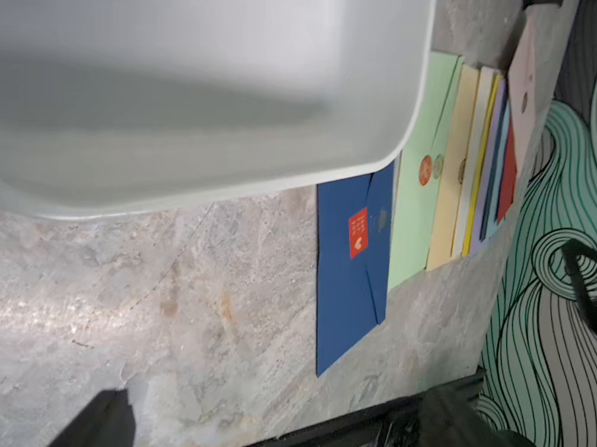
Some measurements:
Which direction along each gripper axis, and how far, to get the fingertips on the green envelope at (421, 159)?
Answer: 15 centimeters right, 8 centimeters down, 30 centimeters forward.
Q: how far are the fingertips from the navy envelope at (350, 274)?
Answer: ~26 centimeters.
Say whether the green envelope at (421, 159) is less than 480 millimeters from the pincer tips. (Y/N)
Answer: Y.
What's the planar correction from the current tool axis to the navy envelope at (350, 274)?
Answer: 6 centimeters right, 14 centimeters down.
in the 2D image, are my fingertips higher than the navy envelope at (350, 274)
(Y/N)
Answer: N.
